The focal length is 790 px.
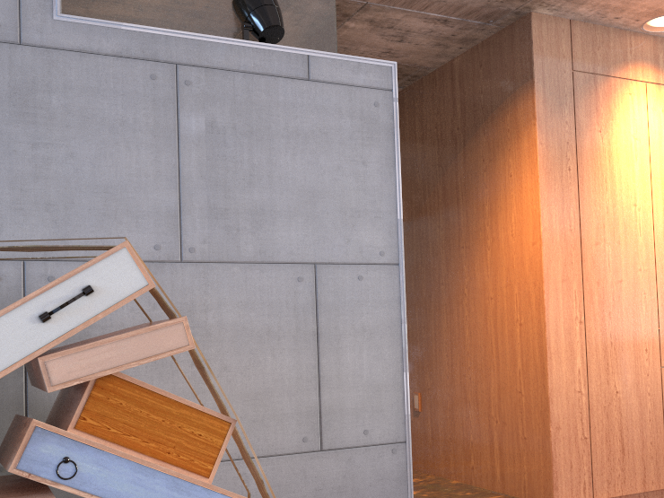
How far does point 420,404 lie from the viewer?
16.8ft

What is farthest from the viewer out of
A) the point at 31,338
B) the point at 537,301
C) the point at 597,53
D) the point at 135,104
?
the point at 597,53

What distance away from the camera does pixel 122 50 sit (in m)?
2.78

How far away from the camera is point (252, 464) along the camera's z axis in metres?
2.17

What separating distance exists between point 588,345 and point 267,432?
2.04 meters

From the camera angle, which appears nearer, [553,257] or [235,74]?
[235,74]

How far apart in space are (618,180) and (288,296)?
7.51ft

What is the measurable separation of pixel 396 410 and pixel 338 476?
0.34 meters

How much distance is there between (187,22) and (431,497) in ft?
8.98

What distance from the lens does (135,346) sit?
1.91m

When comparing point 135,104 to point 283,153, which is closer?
point 135,104

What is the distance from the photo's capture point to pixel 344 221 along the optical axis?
120 inches

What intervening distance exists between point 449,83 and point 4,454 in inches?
141

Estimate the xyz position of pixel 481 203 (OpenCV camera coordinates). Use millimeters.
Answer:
(856, -261, 4546)

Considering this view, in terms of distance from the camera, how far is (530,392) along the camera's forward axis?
4.09m

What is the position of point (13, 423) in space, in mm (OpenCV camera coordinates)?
(-862, 476, 2170)

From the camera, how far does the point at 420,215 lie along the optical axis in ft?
17.0

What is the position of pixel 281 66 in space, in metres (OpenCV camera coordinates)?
(-0.19, -0.67, 3.02)

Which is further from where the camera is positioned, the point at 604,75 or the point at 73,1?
the point at 604,75

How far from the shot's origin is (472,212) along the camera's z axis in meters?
4.63

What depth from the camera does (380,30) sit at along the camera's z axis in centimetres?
441

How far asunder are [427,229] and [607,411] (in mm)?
1624

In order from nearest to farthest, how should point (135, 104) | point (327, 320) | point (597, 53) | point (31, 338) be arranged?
point (31, 338) → point (135, 104) → point (327, 320) → point (597, 53)
